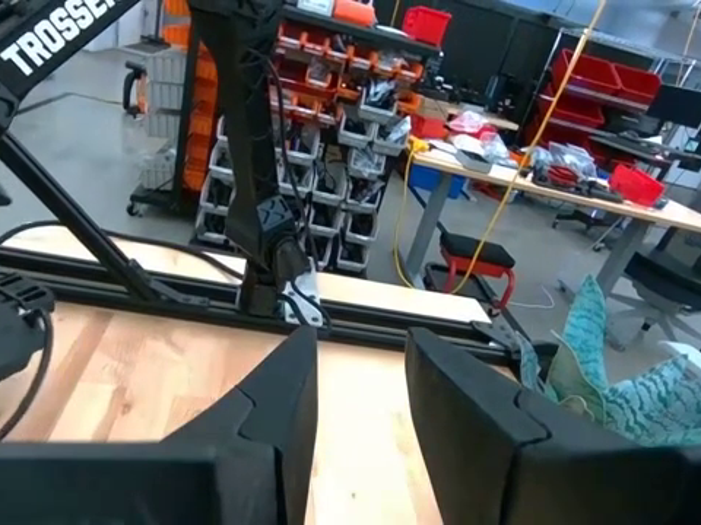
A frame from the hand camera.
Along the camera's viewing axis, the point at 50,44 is 0.30 metres out.
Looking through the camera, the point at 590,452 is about 0.05 metres away.
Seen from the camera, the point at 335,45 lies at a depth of 1.93 metres.
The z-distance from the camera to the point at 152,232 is 2.36 metres.
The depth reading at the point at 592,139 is 4.04 metres.
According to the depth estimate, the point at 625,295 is 3.15 metres from the camera.
